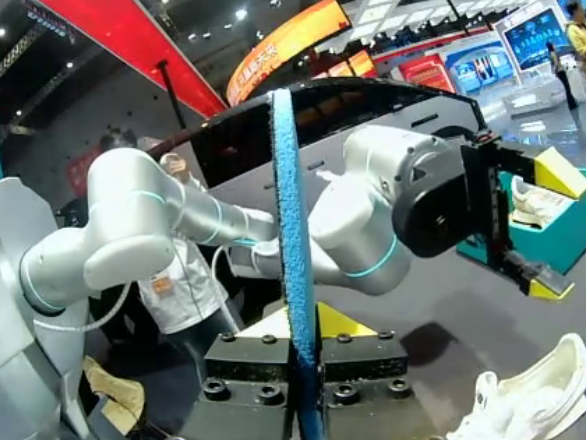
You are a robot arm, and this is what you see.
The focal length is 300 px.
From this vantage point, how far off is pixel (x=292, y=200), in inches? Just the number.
3.7

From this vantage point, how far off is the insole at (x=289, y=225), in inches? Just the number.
3.7

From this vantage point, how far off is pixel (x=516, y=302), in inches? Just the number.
17.6

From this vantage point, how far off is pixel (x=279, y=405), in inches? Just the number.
2.8

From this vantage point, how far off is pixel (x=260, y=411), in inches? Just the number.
2.7

